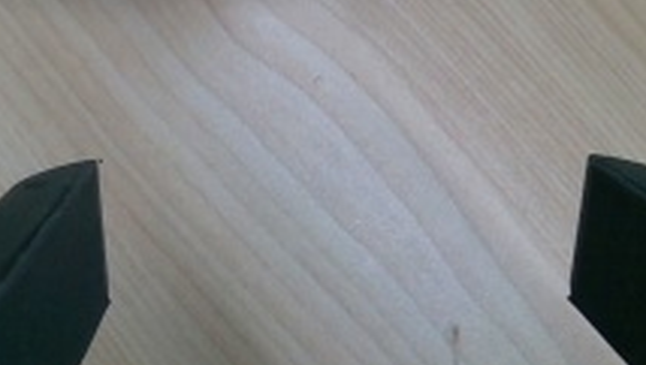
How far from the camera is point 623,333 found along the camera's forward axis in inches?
3.52

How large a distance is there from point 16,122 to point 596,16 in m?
0.180

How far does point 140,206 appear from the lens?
156mm

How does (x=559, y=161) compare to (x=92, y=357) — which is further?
(x=559, y=161)

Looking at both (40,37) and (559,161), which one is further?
(559,161)

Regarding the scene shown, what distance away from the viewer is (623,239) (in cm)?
8.9

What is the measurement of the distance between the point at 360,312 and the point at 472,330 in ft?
0.102

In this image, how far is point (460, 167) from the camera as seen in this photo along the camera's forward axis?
18.7 centimetres

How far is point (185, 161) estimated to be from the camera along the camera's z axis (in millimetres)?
162

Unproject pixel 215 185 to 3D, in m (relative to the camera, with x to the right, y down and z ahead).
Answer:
(-0.027, 0.001, 0.164)

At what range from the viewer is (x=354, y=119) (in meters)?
0.180

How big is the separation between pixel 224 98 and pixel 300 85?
2.1 cm

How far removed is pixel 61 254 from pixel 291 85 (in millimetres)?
107

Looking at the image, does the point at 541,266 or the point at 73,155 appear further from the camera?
the point at 541,266

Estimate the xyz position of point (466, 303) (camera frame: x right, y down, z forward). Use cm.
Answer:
(3.7, 3.2, 17.7)

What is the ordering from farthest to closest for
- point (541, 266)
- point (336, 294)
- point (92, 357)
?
point (541, 266)
point (336, 294)
point (92, 357)

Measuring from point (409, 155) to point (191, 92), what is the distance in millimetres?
62

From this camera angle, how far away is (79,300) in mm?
84

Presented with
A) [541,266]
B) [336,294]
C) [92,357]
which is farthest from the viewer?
[541,266]

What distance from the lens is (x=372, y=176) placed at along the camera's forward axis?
17.8cm

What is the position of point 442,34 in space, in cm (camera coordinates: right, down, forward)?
(3.5, -4.4, 19.6)

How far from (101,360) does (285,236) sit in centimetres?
5.2

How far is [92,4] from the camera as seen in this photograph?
0.165 meters
